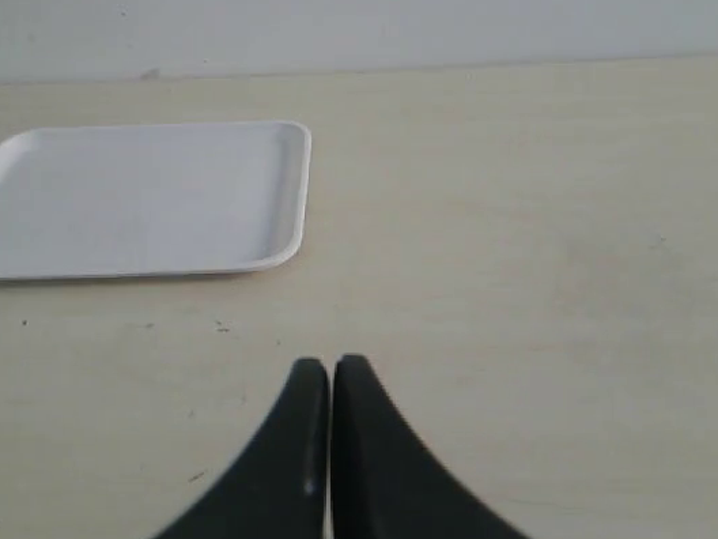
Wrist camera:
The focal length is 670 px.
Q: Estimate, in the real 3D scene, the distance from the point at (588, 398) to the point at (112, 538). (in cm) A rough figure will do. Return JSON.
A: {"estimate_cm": 23}
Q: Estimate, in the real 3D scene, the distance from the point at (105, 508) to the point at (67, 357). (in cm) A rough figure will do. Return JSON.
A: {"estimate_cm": 10}
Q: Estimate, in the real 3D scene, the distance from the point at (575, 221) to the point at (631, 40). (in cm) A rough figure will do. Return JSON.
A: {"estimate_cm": 29}
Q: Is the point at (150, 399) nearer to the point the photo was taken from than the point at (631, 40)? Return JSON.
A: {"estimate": true}
